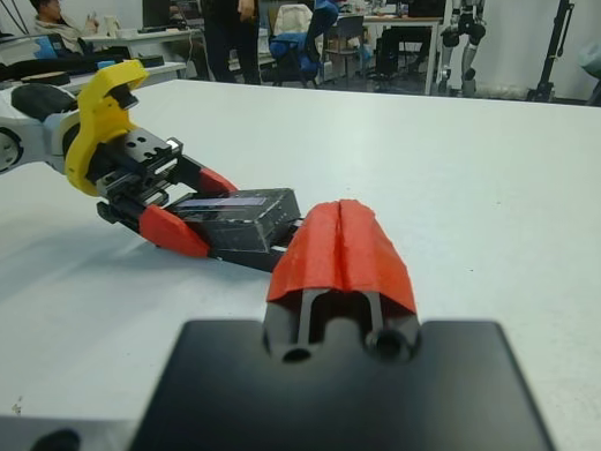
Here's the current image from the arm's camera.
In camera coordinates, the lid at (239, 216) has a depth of 248 millimeters.
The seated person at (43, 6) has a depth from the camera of 2386 millimeters.
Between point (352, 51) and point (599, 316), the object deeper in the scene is point (352, 51).
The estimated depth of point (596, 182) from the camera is 333 millimeters.
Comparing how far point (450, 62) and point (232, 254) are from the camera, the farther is point (450, 62).
